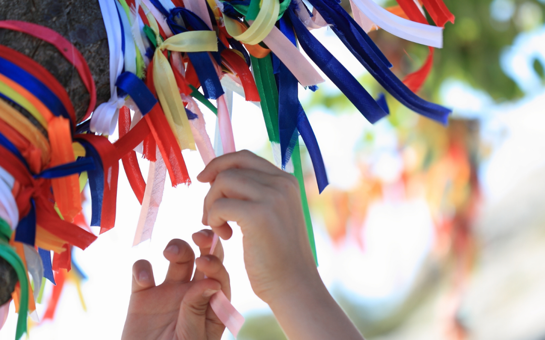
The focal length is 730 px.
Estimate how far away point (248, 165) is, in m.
0.542
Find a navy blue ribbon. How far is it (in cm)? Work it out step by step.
Location: (295, 117)
Edge pixels: (281, 19), (320, 191)
Size in the image = sqrt((320 - 281)^2 + (191 - 19)^2) = 176 px
Real size: about 13.5 cm
Distance = focal length * real size / size in the image = 730 * 13.5 / 176 = 56.0 cm
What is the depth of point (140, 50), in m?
0.511
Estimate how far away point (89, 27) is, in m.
0.482
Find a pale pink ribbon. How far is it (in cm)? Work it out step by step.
Location: (227, 146)
Edge pixels: (217, 99), (235, 337)
Size in the image = sqrt((235 - 217)^2 + (337 - 99)^2) = 239 px
Real size: about 18.9 cm
Distance = focal length * real size / size in the image = 730 * 18.9 / 239 = 57.7 cm
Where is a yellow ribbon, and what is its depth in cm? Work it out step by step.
Location: (169, 79)
Edge pixels: (180, 148), (182, 32)
Size in the image = sqrt((182 - 180)^2 + (148 - 32)^2) = 116 px
Real size: about 8.2 cm
Distance = focal length * real size / size in the image = 730 * 8.2 / 116 = 51.6 cm
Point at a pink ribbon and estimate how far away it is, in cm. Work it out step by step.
Location: (225, 304)
Edge pixels: (214, 233), (235, 337)
Size in the image = sqrt((235 - 214)^2 + (337 - 233)^2) = 106 px
Real size: about 8.7 cm
Distance = focal length * real size / size in the image = 730 * 8.7 / 106 = 59.9 cm
